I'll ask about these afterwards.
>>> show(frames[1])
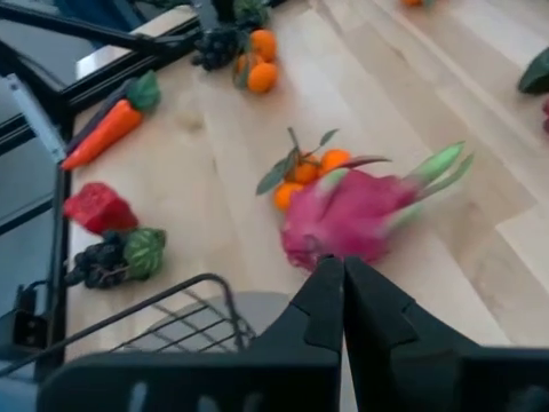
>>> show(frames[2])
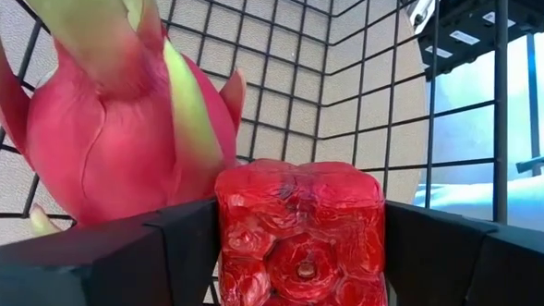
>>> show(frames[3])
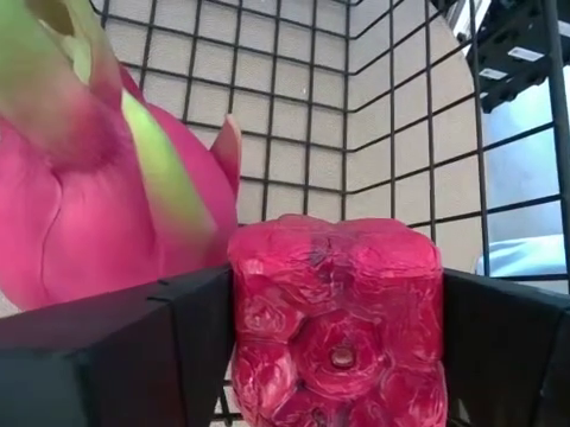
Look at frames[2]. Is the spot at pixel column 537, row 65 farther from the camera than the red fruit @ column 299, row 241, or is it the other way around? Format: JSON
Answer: {"result": "spot at pixel column 537, row 65"}
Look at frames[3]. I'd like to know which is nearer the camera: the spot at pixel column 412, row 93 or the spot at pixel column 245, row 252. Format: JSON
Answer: {"result": "spot at pixel column 245, row 252"}
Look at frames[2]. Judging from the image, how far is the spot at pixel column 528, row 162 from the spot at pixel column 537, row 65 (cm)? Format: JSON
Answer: {"result_cm": 55}
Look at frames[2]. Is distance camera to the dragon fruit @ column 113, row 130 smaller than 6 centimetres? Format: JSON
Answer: {"result": false}
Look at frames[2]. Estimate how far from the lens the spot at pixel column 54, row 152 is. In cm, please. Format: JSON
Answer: {"result_cm": 11}
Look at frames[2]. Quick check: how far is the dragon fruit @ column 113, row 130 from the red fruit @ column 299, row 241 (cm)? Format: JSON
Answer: {"result_cm": 7}
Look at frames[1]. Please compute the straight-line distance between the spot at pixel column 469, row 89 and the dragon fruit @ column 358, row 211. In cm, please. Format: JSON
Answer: {"result_cm": 24}
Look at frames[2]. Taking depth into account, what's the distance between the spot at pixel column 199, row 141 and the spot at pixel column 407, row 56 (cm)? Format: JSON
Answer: {"result_cm": 26}
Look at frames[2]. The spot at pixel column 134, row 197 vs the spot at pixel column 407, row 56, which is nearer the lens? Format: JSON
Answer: {"result": "spot at pixel column 134, row 197"}
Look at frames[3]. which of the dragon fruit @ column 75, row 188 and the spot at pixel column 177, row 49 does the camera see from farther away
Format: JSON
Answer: {"result": "spot at pixel column 177, row 49"}
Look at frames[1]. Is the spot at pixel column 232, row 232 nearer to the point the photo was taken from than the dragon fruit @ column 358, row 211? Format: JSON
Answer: {"result": false}
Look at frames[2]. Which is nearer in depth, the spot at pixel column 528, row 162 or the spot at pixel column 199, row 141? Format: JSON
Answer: {"result": "spot at pixel column 199, row 141"}
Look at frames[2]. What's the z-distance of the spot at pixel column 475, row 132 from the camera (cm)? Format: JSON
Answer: {"result_cm": 146}
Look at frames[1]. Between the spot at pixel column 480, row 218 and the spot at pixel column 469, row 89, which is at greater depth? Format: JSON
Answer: {"result": "spot at pixel column 469, row 89"}
